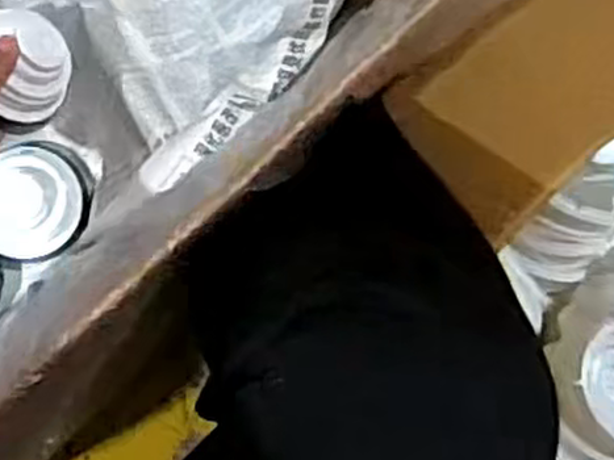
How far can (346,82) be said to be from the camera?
1.554ft

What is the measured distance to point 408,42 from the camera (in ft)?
1.60

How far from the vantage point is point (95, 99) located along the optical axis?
67.9cm

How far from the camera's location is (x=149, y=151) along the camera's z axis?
0.64 meters

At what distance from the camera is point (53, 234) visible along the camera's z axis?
66.8cm

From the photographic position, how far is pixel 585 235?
2.007 feet

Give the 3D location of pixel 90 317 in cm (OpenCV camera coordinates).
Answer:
(-10.6, 4.2, 45.2)

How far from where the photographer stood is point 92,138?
692 millimetres

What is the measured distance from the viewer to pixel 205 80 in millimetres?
661

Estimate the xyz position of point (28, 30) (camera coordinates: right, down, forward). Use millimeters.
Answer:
(-180, -128, 585)

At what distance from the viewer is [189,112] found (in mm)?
648
